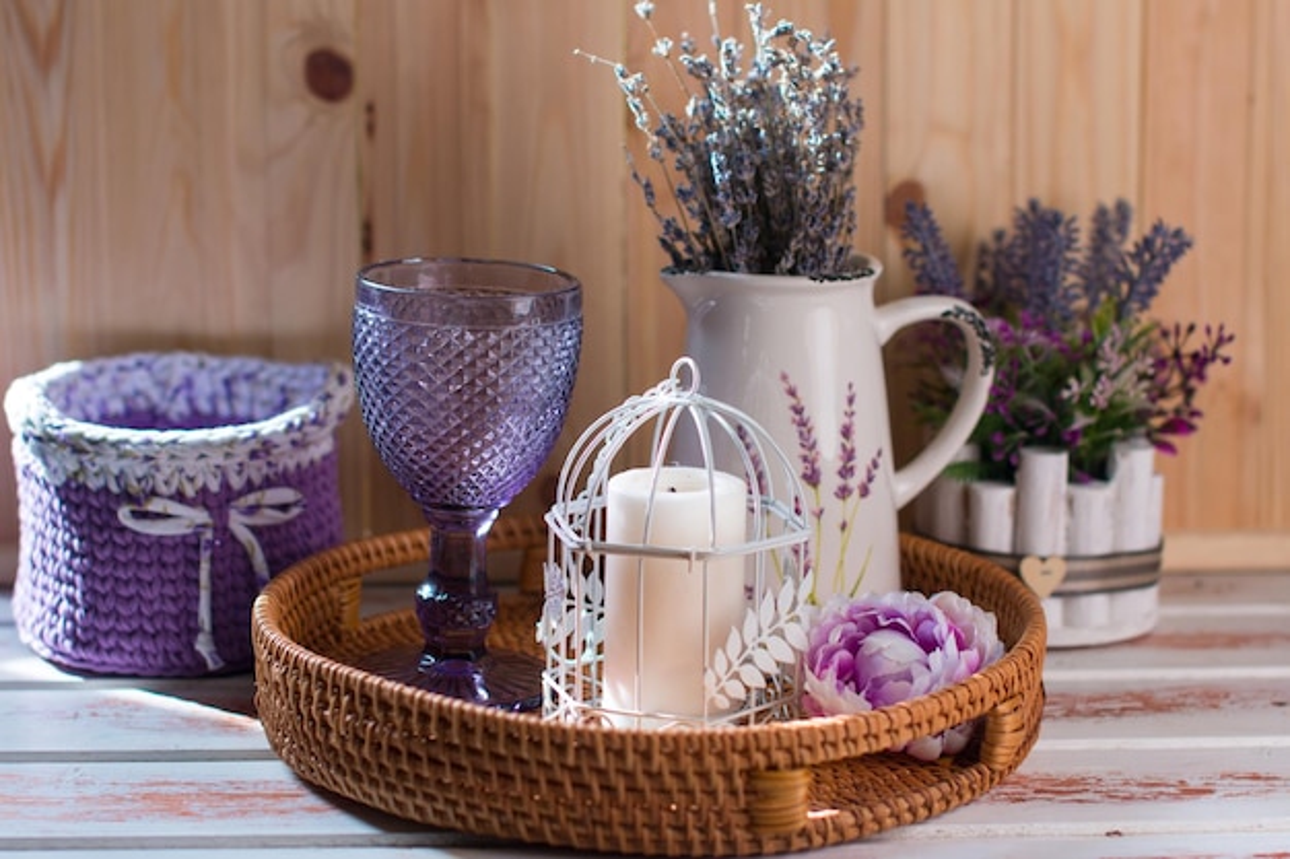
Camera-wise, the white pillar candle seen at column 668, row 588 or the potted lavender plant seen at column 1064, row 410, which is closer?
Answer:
Should be the white pillar candle.
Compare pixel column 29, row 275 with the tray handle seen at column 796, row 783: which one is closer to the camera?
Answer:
I'd say the tray handle seen at column 796, row 783.
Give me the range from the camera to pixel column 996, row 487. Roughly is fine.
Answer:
I'd say 119 cm.
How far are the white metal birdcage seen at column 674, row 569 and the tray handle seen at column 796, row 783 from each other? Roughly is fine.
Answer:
Looks like 9 cm.
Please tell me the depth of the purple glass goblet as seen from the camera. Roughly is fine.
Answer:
I'd say 107 cm.
